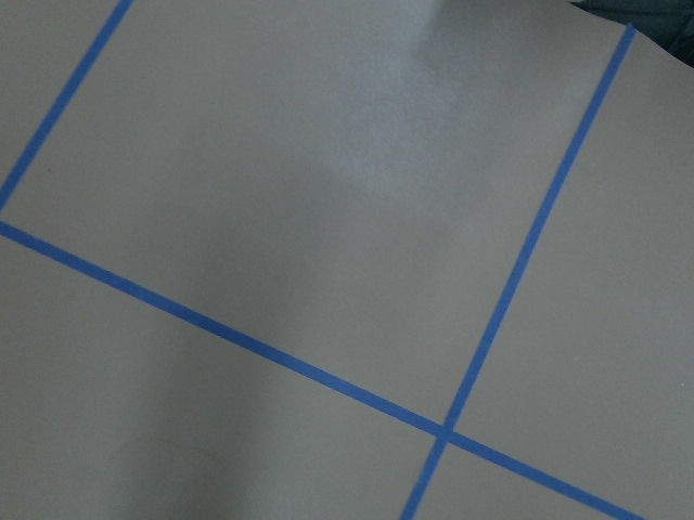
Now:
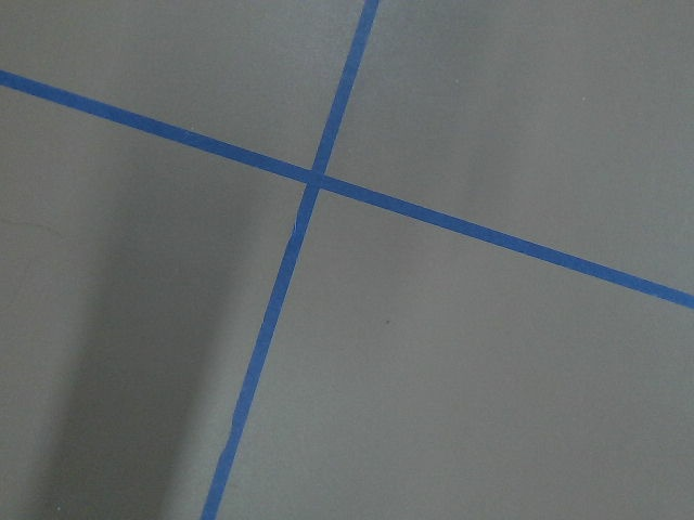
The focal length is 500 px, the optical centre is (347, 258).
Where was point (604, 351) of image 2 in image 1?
out of view
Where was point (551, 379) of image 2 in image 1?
out of view
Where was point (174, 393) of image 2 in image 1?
out of view
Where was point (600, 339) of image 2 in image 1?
out of view
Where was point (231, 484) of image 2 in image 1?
out of view
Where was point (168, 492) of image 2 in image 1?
out of view
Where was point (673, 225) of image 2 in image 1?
out of view
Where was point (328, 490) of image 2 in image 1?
out of view
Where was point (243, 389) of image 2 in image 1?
out of view
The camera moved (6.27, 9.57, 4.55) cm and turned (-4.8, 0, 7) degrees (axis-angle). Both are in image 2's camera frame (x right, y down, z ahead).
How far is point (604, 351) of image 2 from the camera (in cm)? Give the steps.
In image 1: out of view, so can't triangulate
Depth by eye: about 39.7 cm
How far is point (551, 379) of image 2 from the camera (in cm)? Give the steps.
In image 1: out of view, so can't triangulate
Depth by eye: about 39.1 cm
